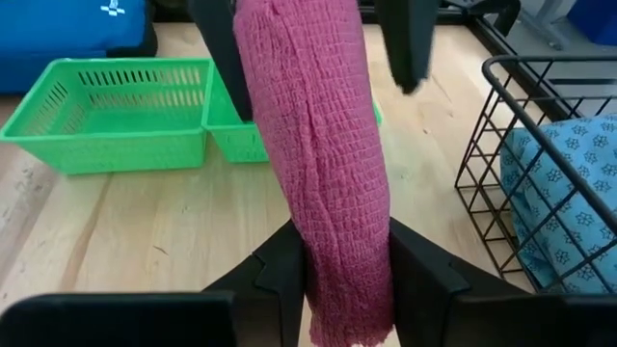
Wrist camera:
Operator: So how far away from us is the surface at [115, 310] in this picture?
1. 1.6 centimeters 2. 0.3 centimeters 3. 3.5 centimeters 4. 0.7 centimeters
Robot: 3
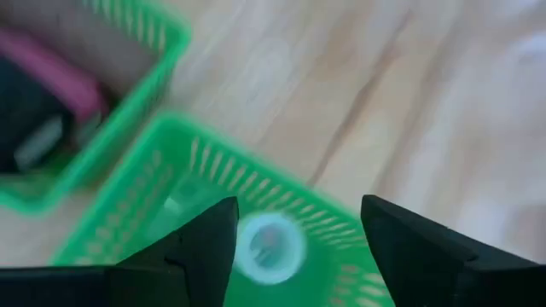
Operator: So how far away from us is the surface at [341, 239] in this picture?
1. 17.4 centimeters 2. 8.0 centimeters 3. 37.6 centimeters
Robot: 1
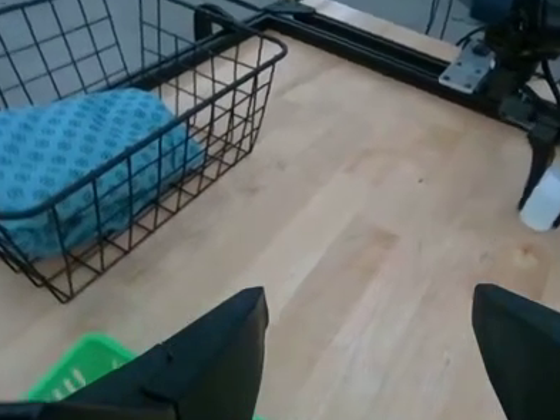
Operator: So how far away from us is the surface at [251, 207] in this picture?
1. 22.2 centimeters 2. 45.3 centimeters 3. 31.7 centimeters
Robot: 2
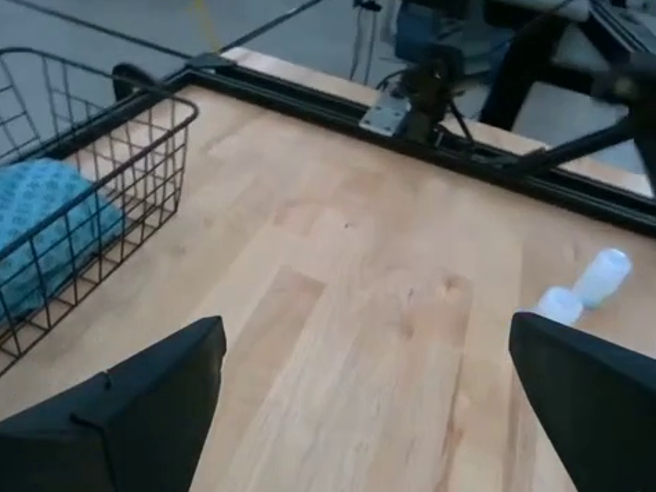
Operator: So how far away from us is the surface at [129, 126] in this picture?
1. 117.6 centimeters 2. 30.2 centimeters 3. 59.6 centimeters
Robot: 3
